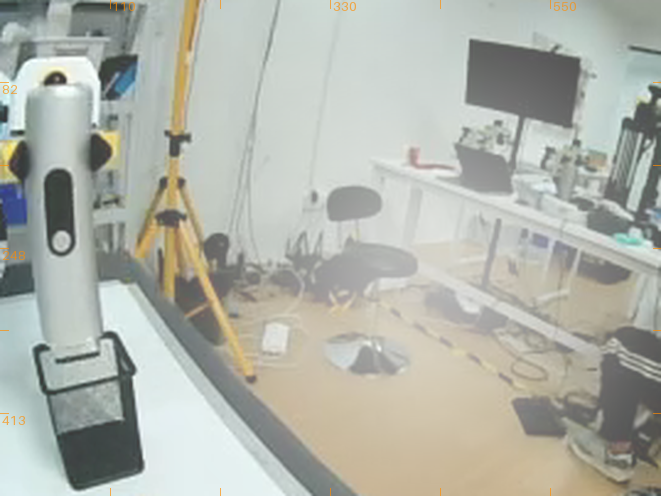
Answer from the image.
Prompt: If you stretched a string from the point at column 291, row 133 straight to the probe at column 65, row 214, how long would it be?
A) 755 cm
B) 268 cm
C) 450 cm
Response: B

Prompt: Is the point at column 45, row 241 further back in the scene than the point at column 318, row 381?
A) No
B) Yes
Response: A

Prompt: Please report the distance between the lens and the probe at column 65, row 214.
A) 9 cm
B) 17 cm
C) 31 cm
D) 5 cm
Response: C

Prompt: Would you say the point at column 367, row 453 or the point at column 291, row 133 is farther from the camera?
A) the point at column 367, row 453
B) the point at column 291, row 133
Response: B

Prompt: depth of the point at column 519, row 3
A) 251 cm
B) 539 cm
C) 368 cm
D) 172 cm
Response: C

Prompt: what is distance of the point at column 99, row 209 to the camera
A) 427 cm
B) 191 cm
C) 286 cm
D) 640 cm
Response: B

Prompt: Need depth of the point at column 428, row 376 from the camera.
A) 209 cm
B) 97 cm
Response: A

